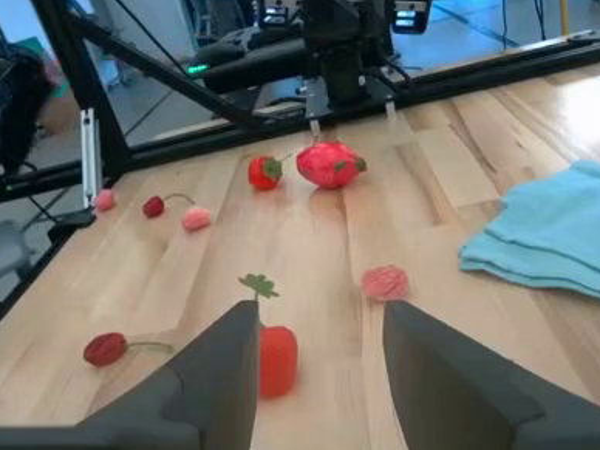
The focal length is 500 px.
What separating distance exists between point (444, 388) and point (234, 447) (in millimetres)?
33

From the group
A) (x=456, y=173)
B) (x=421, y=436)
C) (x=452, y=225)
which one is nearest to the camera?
(x=421, y=436)

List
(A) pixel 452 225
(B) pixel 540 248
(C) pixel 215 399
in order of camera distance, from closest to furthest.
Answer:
(C) pixel 215 399
(B) pixel 540 248
(A) pixel 452 225

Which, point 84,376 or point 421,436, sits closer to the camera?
point 421,436

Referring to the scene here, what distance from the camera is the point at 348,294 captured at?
37.1 cm

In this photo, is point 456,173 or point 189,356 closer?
point 189,356

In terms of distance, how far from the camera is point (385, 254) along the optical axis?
40.6cm

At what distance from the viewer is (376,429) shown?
0.868 ft

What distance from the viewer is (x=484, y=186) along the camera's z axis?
0.46m

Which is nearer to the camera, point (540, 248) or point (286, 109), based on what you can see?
point (540, 248)

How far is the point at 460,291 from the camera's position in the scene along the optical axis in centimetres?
34.5

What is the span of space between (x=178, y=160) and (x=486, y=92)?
44.9 cm

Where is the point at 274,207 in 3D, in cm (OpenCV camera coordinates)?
(-2.8, -1.8, 53.3)

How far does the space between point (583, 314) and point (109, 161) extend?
66.3 cm

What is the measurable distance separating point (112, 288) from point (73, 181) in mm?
387

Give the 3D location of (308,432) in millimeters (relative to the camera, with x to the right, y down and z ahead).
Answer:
(4, 113, 272)

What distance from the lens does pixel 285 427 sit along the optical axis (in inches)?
10.98

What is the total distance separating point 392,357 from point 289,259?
1.099ft

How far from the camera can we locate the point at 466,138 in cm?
56.8

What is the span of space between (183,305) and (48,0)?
19.38 inches

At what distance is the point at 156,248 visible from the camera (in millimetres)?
516

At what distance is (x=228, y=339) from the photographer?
0.272 feet

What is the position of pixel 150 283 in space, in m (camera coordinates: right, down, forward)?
(-0.137, 0.054, 0.454)
